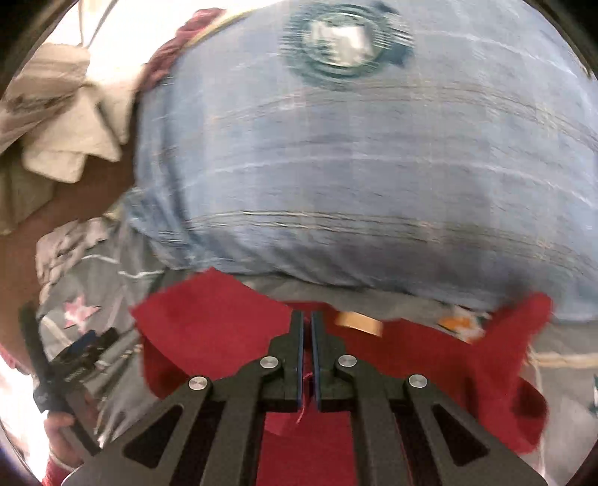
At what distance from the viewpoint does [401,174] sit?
208mm

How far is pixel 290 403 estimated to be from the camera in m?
0.064

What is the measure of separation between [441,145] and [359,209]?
0.114m

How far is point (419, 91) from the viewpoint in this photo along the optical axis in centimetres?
16.3

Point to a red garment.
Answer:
[209, 329]

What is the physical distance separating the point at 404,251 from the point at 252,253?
0.215 meters

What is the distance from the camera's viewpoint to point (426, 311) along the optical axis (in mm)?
247

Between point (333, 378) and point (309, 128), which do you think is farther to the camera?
point (309, 128)

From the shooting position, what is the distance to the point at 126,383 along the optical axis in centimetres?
24.3

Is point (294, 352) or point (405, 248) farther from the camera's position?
point (405, 248)

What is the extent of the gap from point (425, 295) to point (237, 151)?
31.4 cm

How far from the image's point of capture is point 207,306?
0.167m

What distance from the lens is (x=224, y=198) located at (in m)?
0.317

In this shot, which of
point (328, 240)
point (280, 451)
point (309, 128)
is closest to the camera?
point (280, 451)

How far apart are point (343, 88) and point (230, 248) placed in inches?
11.16

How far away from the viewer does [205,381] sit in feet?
0.210

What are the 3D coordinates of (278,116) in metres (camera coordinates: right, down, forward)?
(-0.031, -0.168, 0.241)

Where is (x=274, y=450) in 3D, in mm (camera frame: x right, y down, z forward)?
(-26, 176, 149)
